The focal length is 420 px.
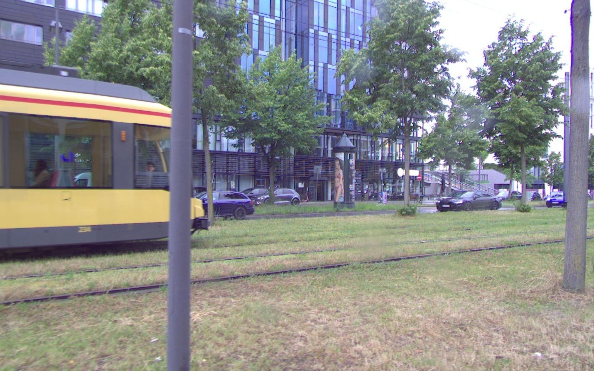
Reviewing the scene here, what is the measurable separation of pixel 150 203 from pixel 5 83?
10.5ft

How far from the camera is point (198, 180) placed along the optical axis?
914cm

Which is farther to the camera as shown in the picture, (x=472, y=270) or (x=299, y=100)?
(x=299, y=100)

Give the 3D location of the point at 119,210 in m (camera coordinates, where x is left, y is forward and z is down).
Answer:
(3.41, 7.72, 0.46)

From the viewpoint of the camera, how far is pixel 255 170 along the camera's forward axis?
44206 mm

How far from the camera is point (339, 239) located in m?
10.3

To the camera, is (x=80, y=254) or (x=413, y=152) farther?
(x=413, y=152)

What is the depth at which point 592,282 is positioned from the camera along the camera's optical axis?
5.72 meters

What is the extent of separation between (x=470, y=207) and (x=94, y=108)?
2161 cm

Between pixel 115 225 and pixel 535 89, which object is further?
pixel 535 89

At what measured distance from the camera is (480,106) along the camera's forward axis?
80.4 ft

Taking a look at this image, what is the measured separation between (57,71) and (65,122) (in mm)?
1026

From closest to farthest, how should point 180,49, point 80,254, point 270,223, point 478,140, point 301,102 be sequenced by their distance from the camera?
point 180,49
point 80,254
point 270,223
point 301,102
point 478,140

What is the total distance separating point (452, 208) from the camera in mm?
22881

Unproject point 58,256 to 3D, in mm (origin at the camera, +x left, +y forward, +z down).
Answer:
(4320, 7221, 1235)

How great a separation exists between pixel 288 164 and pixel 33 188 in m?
40.9

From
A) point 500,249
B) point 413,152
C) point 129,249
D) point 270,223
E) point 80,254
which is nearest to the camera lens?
point 80,254

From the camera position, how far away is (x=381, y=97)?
2199cm

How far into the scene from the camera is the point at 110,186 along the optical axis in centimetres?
764

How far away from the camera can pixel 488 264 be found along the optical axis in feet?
24.8

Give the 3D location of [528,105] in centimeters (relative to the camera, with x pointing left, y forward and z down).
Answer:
(-1235, 2348, -414)

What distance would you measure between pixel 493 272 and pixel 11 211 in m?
7.97

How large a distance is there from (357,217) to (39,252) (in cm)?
1252
